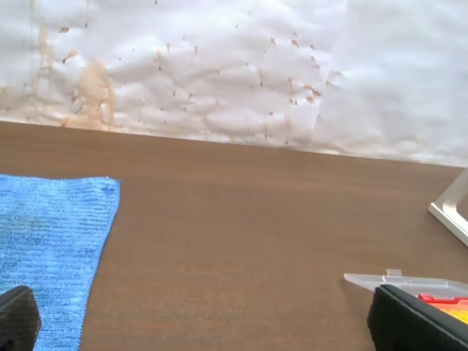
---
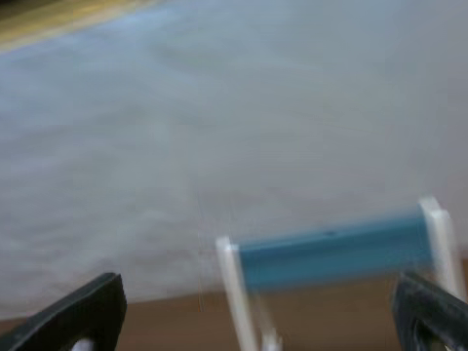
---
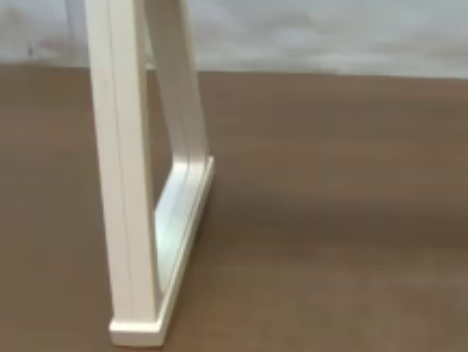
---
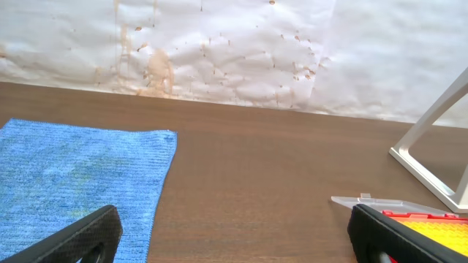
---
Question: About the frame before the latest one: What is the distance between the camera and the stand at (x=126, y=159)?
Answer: 32.3 cm

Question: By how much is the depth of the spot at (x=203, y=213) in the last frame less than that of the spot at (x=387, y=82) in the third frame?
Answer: 30.0 cm

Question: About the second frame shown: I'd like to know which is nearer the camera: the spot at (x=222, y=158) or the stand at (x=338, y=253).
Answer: the stand at (x=338, y=253)

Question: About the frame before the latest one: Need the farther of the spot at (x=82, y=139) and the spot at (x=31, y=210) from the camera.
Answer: the spot at (x=82, y=139)

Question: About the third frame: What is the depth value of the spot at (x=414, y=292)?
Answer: 37.4 cm

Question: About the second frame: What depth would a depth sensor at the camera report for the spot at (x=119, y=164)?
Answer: 77.6 cm

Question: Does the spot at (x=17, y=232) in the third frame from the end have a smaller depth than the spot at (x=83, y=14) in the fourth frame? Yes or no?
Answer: no

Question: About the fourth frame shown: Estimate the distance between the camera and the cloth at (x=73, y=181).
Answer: 31.8 cm

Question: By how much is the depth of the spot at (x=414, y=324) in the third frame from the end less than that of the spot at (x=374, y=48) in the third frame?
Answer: 53.3 cm

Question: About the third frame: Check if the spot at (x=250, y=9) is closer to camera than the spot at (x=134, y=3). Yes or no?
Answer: no

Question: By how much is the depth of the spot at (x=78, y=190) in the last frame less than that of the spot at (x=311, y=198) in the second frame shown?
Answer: 40.2 cm

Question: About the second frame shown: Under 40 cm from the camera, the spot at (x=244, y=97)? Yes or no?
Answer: no

